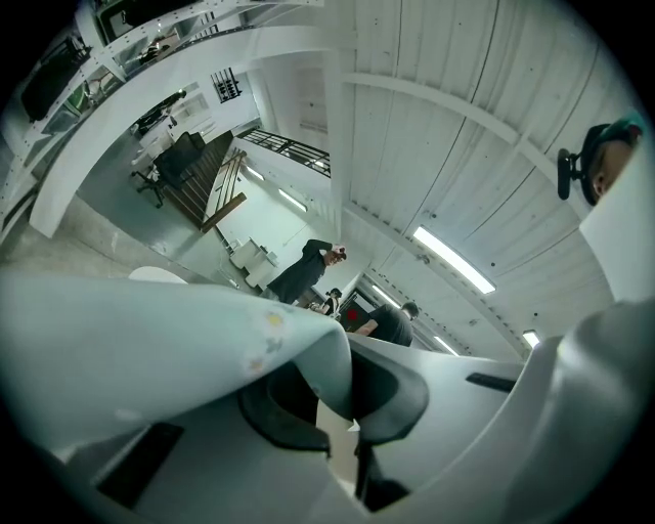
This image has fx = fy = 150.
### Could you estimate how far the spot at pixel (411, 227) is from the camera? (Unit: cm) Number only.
225.4

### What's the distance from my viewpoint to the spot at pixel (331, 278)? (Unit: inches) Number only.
143.0

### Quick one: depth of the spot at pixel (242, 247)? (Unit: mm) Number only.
3534

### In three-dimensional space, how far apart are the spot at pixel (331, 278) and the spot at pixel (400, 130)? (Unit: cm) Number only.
306.5

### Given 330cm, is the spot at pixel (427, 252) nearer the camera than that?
Yes

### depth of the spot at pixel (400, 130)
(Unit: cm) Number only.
131.5

